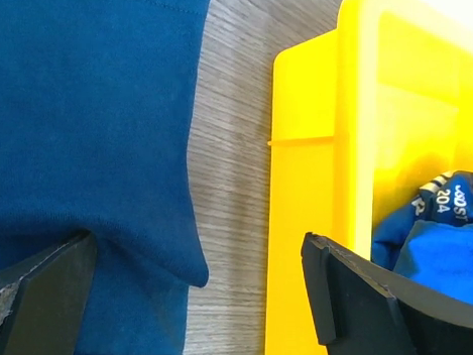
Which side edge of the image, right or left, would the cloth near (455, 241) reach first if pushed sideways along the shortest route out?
right
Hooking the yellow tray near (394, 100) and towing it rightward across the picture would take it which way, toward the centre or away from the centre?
away from the centre
